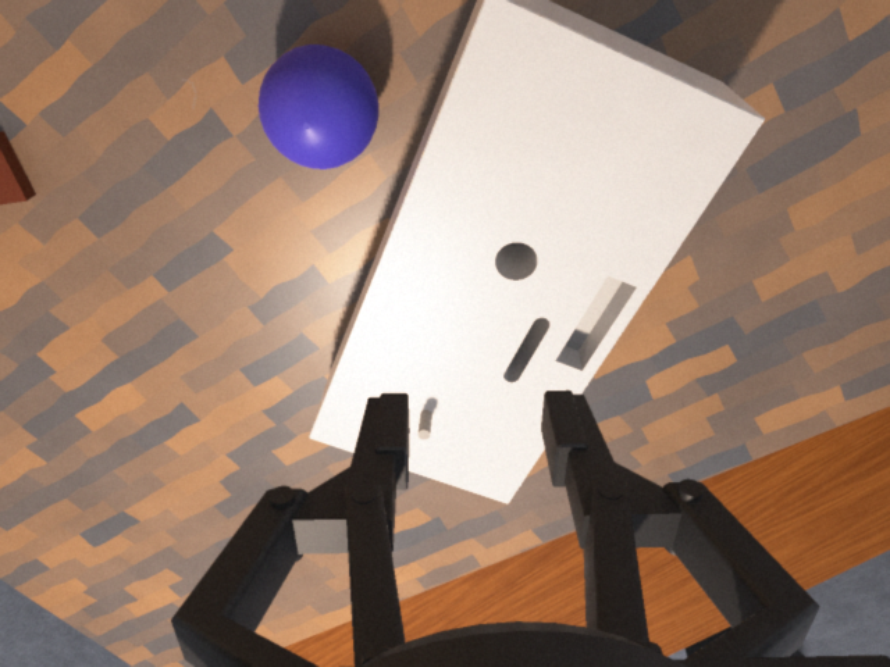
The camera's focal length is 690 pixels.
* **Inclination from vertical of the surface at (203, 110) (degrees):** 90 deg
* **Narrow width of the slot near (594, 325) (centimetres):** 1.2 cm
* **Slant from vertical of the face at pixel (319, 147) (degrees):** 65 deg
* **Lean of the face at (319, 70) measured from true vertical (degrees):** 37 deg
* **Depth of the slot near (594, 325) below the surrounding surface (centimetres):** 1.4 cm
